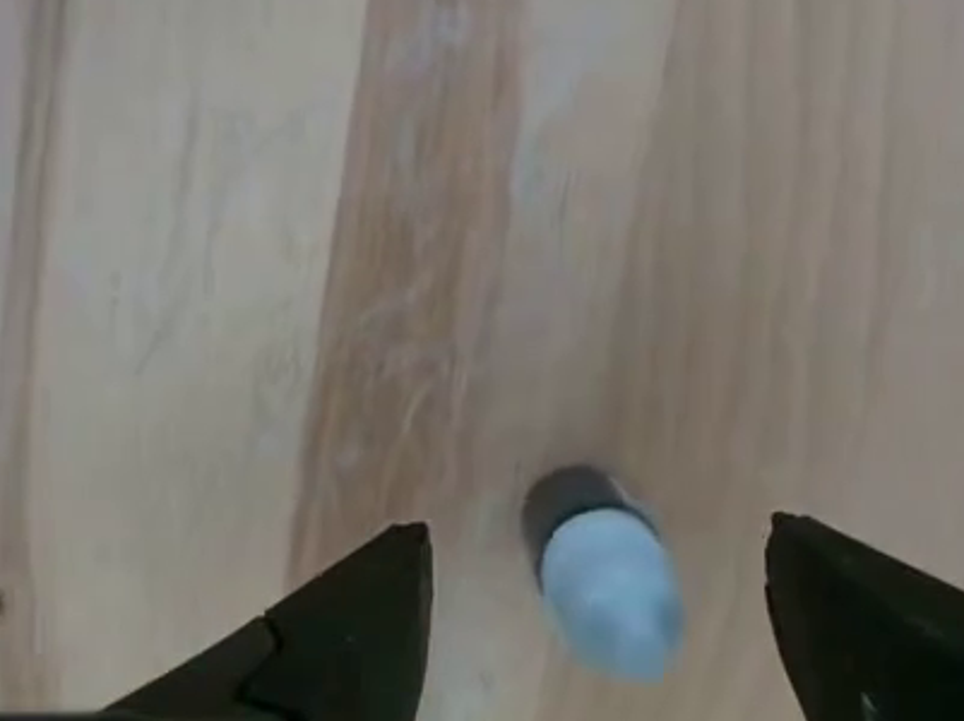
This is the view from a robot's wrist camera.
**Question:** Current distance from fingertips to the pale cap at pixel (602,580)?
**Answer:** 0.7 in in a straight line.

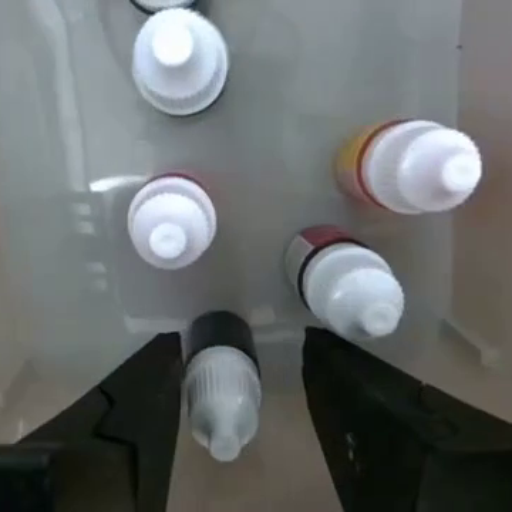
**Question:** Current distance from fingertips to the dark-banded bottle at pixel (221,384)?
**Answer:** 0.5 in in a straight line.

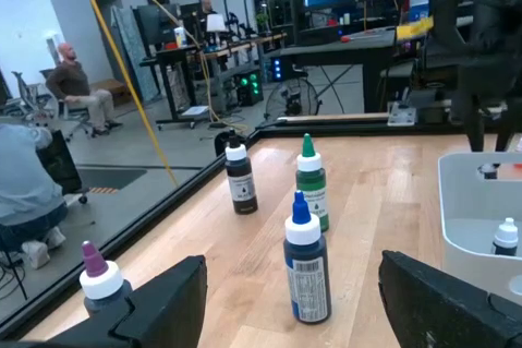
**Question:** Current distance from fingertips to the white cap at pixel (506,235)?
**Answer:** 11.4 in in a straight line.

